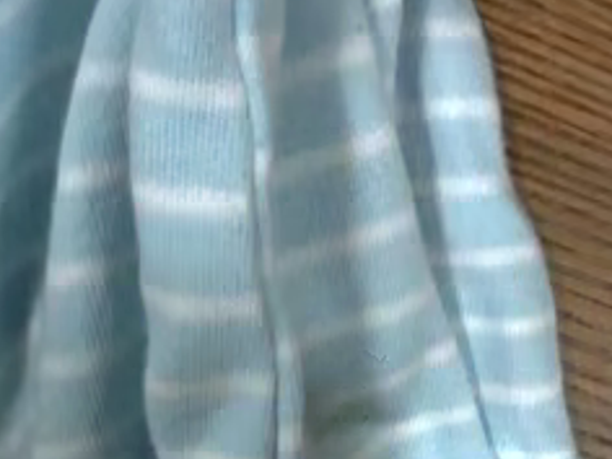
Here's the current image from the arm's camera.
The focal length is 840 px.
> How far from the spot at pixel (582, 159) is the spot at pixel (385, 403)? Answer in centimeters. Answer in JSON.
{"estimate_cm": 4.4}
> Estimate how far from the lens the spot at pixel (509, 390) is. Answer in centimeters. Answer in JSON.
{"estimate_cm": 11.4}
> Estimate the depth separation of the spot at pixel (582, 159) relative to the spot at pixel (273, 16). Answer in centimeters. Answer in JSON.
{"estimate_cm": 2.3}
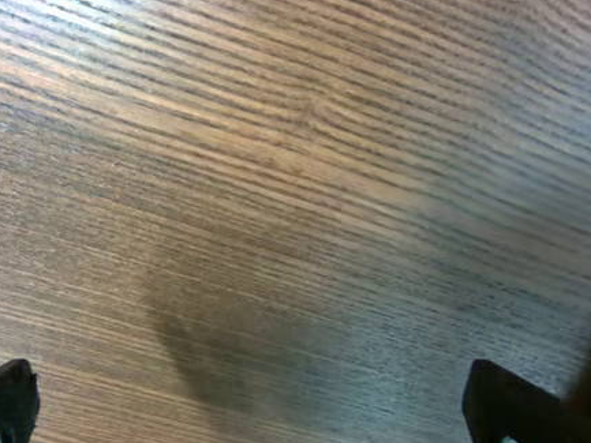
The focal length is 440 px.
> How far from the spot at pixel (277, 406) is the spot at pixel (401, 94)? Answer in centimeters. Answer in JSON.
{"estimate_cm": 10.9}
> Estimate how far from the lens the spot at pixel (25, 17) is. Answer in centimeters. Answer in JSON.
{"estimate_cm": 9.8}
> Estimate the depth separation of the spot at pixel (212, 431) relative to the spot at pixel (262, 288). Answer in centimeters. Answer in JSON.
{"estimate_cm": 2.5}
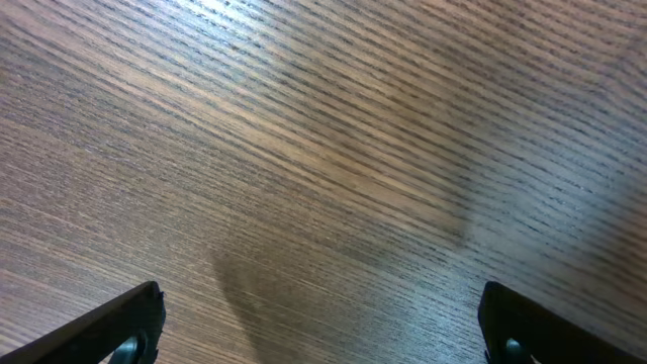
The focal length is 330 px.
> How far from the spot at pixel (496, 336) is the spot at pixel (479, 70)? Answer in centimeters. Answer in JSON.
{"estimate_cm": 7.1}
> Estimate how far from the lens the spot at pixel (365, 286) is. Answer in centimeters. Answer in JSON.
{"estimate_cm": 11.7}
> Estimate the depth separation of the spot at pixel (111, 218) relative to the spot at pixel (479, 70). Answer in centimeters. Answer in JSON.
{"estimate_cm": 3.0}
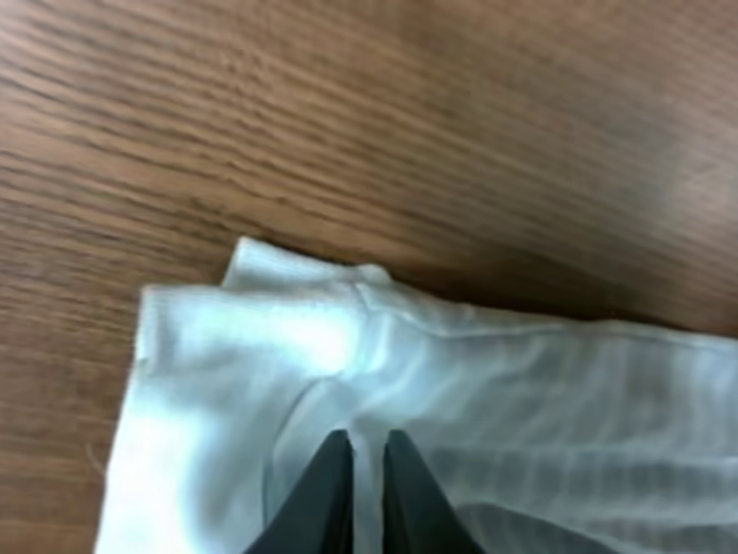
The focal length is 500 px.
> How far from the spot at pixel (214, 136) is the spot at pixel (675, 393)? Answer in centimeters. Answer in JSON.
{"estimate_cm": 13.7}
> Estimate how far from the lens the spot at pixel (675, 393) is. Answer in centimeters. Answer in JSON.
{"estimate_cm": 13.8}
